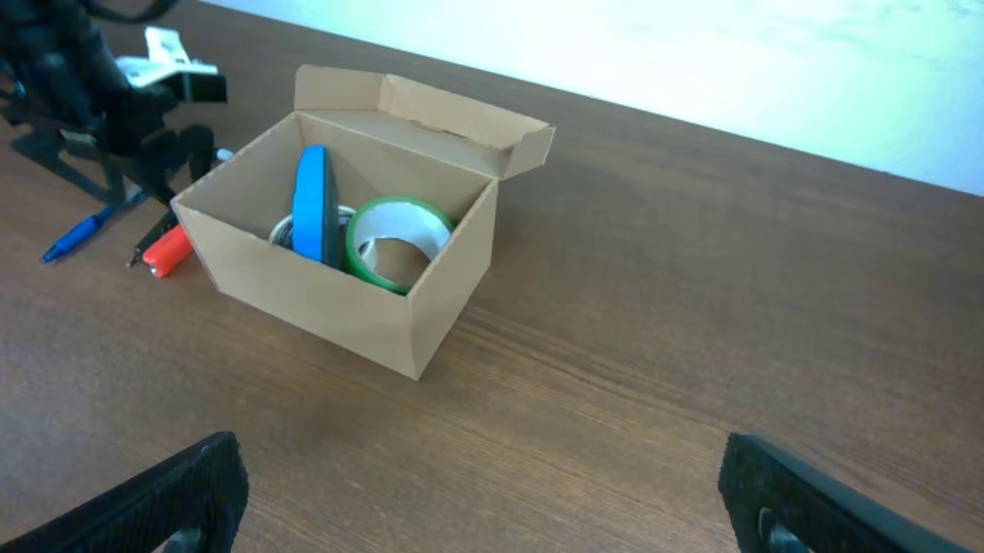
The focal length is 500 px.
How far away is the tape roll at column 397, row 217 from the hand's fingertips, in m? around 0.336m
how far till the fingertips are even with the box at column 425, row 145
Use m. around 0.365m
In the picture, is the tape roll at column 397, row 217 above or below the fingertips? above
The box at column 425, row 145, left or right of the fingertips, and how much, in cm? left: 5.6cm
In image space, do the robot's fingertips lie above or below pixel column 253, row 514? above
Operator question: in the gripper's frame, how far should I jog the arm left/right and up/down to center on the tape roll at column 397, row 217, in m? left: 0.077m; down: 0.057m
